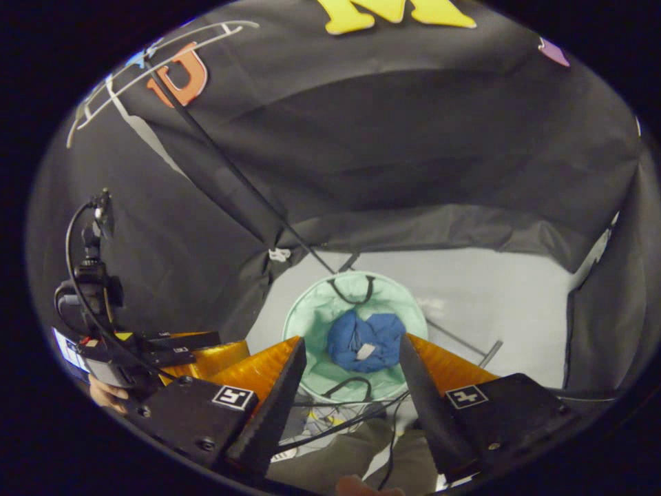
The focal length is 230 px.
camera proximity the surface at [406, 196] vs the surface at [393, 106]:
The surface at [393, 106].
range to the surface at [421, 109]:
434 millimetres.
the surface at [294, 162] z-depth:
700 millimetres.
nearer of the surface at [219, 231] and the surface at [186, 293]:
The surface at [219, 231].
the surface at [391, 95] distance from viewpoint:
413 millimetres.
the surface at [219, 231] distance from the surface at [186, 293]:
523 millimetres.
